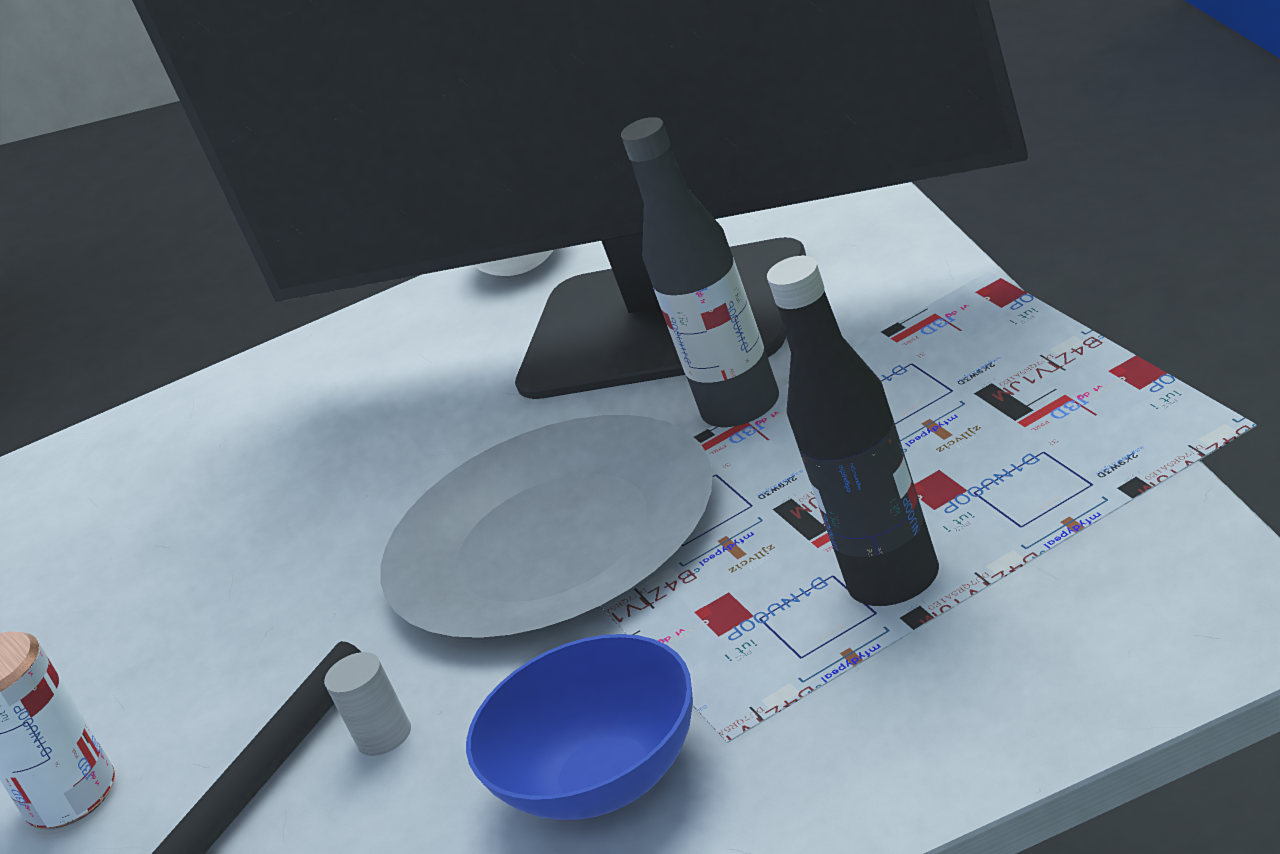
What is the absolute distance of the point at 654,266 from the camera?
5.135 feet

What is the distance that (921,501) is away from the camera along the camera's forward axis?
1.481m

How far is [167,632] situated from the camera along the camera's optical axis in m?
1.645

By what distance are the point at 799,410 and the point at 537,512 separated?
32.5 centimetres

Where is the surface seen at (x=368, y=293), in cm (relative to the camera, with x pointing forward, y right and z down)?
(368.4, -44.2, -21.7)

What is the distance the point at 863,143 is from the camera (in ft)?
5.426

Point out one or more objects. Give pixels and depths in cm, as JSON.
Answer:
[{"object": "cylinder", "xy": [367, 703], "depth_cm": 142.4}, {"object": "monitor", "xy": [537, 147], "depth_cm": 170.8}]

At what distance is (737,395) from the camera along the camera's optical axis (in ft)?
5.290

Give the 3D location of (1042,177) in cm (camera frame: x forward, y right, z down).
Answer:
(329.2, 58.6, -36.3)

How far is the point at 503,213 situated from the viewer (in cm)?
174.9

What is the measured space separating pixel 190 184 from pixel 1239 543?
127.72 inches

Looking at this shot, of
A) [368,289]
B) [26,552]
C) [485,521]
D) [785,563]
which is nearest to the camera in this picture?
[785,563]

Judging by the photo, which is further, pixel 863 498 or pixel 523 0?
pixel 523 0

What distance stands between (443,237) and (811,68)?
33.2 centimetres

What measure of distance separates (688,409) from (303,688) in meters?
0.364

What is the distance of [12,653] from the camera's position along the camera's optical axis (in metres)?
1.451

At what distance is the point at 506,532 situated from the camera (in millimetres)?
1601

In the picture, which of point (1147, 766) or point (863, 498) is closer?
point (1147, 766)
